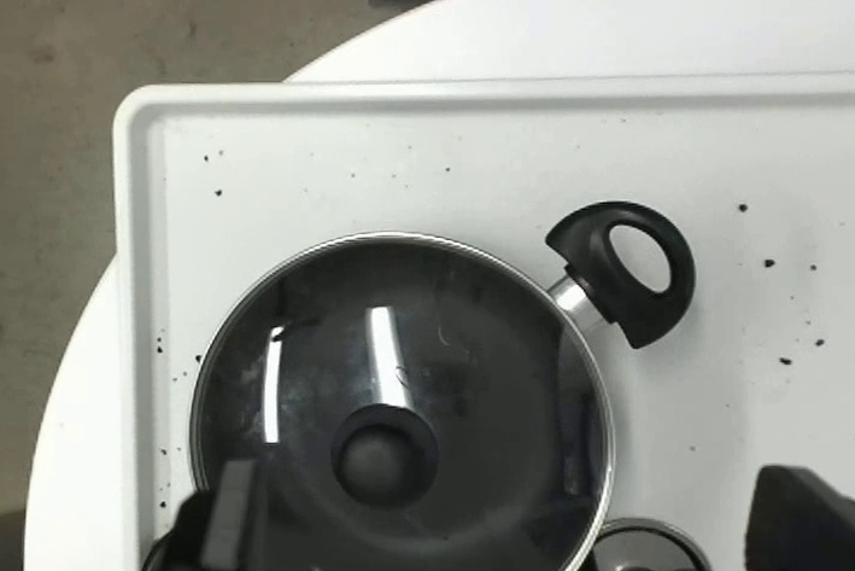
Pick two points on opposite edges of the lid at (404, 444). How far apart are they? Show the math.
Actual span ≈ 24.7 cm
Opposite edges: (192, 444), (609, 444)
Span in pixels = 609 - 192 = 417 px
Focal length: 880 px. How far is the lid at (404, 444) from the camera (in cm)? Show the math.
Depth = focal length · actual span / span in pixels = 880 · 24.7 / 417 = 52.1 cm
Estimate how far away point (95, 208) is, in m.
1.41
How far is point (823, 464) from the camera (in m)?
0.57
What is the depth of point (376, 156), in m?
0.59
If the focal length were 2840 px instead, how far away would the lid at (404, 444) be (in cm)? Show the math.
Depth = focal length · actual span / span in pixels = 2840 · 24.7 / 417 = 168.2 cm
